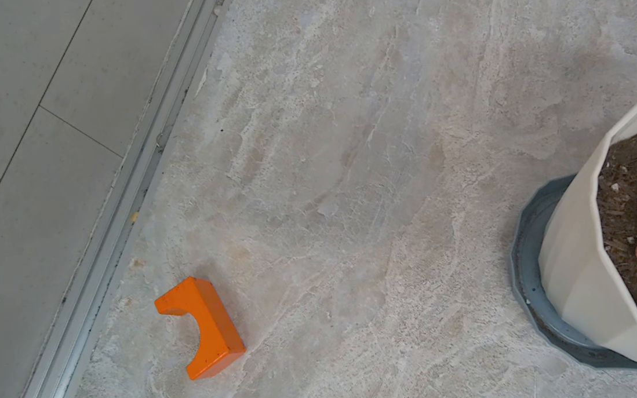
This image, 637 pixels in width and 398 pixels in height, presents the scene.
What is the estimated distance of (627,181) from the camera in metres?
0.192

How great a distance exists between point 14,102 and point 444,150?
1.035 feet

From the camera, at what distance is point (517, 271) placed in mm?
265

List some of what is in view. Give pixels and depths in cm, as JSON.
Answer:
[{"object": "orange block", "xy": [202, 324], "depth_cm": 28.3}, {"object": "cream pot", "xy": [578, 270], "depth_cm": 17.1}]

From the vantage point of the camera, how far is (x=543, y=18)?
32.6 centimetres

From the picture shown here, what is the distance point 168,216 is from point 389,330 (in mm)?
199

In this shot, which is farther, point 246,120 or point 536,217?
point 246,120

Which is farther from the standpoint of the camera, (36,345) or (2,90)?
(36,345)

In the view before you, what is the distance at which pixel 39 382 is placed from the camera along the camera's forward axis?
0.355 metres

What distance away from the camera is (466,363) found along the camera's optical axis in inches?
10.24

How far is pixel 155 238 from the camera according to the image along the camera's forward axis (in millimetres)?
345

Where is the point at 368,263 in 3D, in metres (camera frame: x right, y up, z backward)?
(0.040, -0.047, -0.298)

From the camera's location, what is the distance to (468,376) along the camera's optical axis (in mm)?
257

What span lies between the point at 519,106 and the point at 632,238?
0.155 m

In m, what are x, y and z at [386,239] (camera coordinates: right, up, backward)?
(0.054, -0.031, -0.301)

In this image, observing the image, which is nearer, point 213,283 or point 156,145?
point 213,283

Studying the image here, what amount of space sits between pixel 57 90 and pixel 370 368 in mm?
312

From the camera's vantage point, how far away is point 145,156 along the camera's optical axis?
0.391 meters
